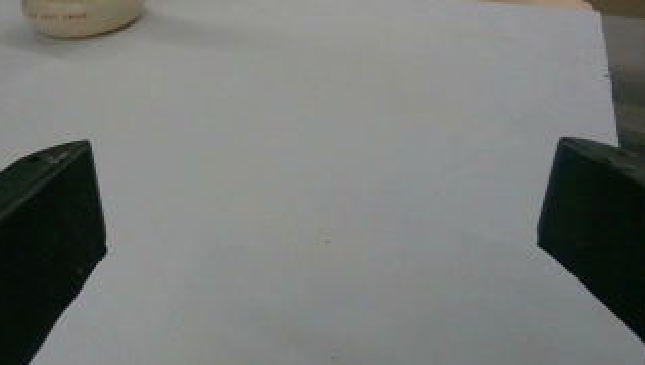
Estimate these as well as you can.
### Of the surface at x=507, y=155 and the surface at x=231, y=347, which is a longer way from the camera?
the surface at x=507, y=155

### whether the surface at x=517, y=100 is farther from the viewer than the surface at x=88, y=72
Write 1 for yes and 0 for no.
0

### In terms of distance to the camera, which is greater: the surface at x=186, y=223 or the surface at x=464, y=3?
the surface at x=464, y=3

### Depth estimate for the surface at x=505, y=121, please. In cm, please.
24.2 centimeters

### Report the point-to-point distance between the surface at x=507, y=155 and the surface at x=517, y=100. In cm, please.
5.8 centimeters

